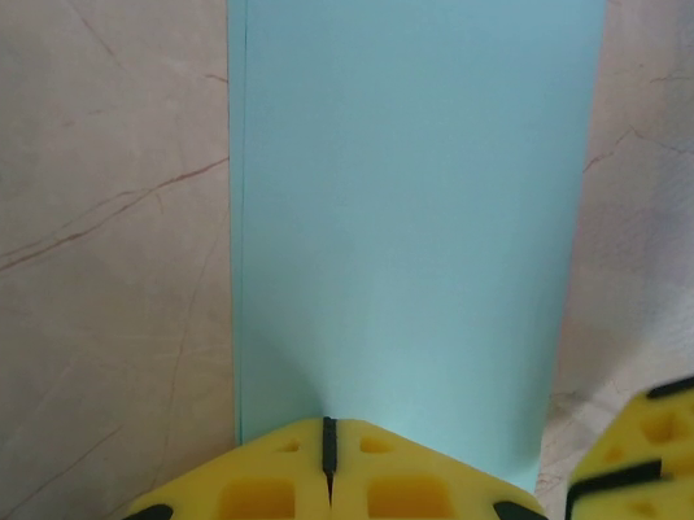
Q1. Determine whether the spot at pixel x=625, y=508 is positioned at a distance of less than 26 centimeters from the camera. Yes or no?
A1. yes

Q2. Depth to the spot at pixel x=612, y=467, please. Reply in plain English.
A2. Looking through the camera, the spot at pixel x=612, y=467 is about 12.4 centimeters away.

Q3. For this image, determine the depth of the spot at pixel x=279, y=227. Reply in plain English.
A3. The z-distance from the camera to the spot at pixel x=279, y=227 is 7.8 centimeters.

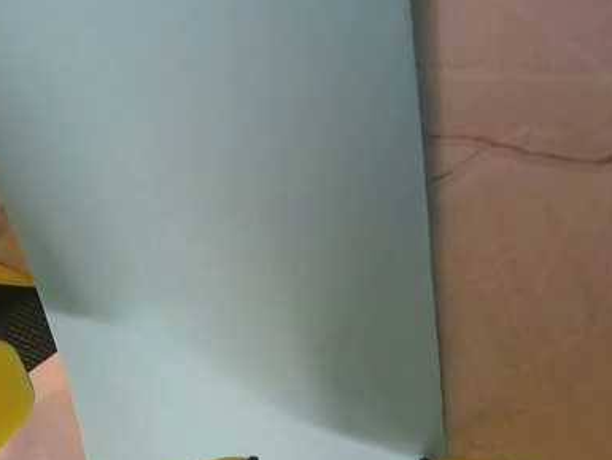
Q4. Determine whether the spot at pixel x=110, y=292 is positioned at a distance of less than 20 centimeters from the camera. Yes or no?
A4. yes

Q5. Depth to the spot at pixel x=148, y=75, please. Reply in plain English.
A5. Looking through the camera, the spot at pixel x=148, y=75 is about 9.6 centimeters away.

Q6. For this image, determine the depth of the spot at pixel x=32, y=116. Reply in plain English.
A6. The z-distance from the camera to the spot at pixel x=32, y=116 is 12.3 centimeters.

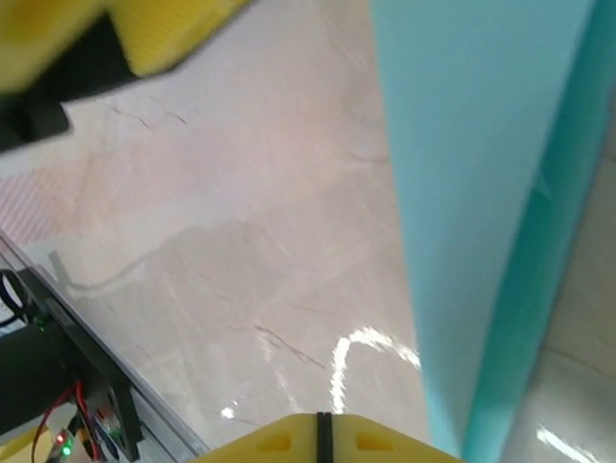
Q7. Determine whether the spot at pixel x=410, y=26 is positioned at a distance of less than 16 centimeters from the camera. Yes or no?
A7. yes

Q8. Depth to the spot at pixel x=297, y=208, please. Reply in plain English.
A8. Looking through the camera, the spot at pixel x=297, y=208 is about 13.6 centimeters away.

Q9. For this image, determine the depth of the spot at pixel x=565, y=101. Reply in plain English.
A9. The z-distance from the camera to the spot at pixel x=565, y=101 is 7.7 centimeters.

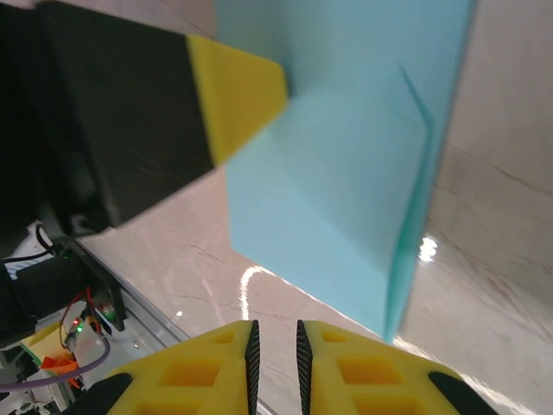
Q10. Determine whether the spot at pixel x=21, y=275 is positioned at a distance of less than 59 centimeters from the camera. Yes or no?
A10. yes

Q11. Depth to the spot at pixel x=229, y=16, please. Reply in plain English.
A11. Looking through the camera, the spot at pixel x=229, y=16 is about 13.0 centimeters away.

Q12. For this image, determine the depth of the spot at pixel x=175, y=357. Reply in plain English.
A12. The z-distance from the camera to the spot at pixel x=175, y=357 is 6.9 centimeters.

